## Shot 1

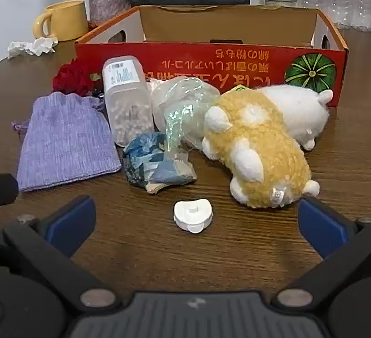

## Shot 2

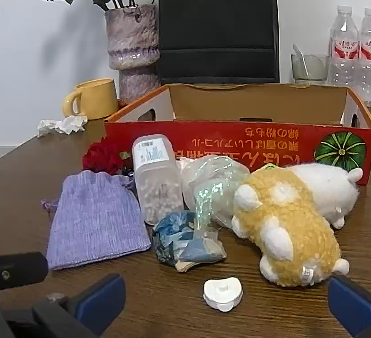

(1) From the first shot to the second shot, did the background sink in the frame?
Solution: yes
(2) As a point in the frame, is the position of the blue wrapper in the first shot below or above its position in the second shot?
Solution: above
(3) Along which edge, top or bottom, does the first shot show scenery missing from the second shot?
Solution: bottom
